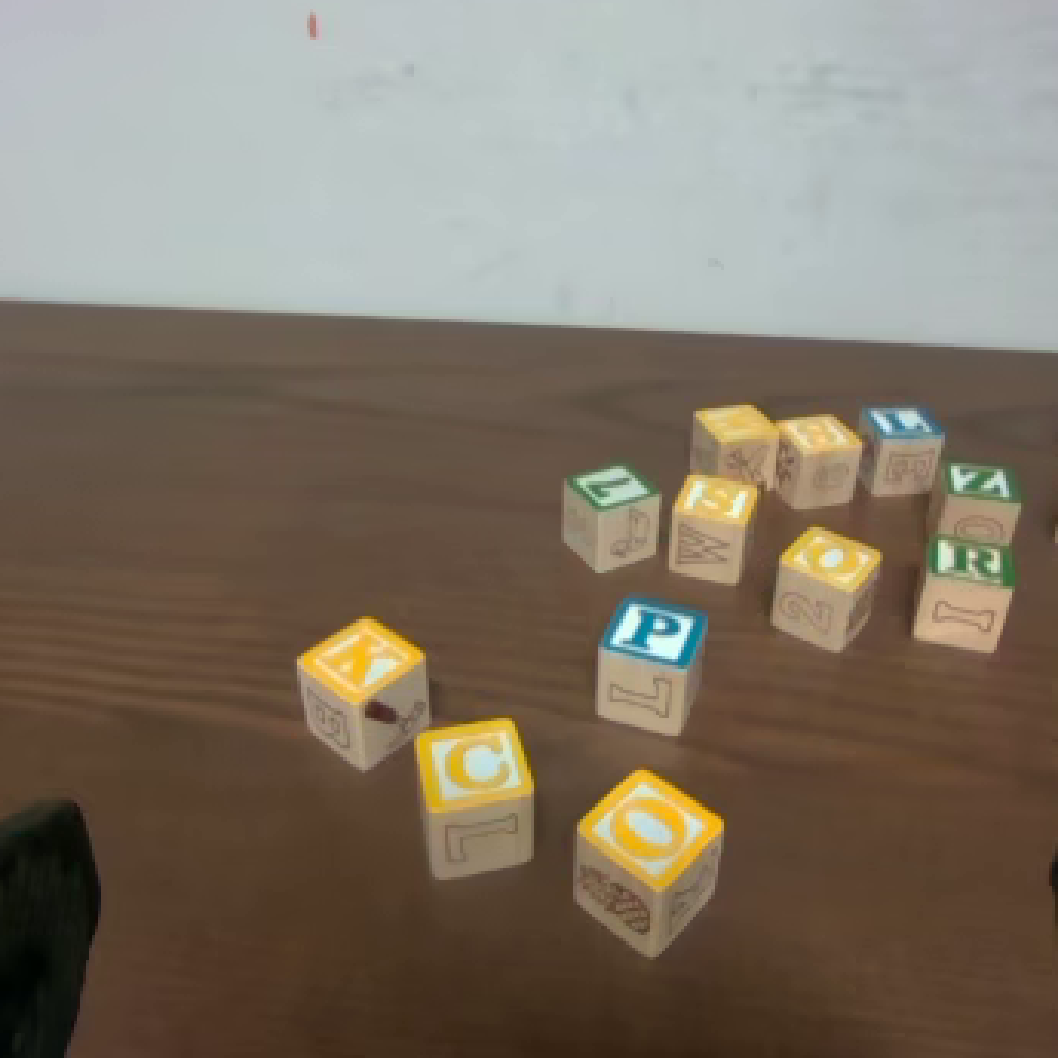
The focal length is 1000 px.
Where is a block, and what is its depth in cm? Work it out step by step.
Pixel: (645, 832)
Opposite edges: (599, 922), (691, 799)
Span in pixels = √((691 - 599)² + (922 - 799)²) = 154 px
True span ≈ 4.1 cm
Depth = focal length × true span / span in pixels = 1000 × 4.1 / 154 = 26.6 cm
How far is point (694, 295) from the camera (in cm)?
60.6
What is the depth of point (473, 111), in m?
0.559
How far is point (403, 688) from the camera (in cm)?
31.3
